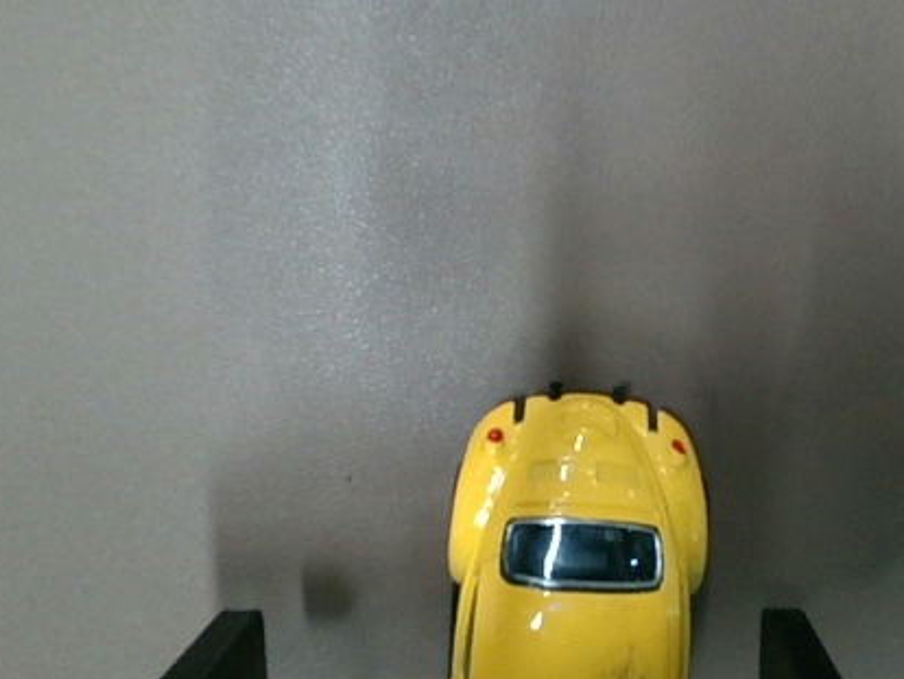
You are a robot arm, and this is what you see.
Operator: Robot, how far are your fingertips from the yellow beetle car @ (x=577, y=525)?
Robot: 1.8 inches
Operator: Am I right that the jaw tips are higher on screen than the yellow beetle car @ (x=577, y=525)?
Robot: no
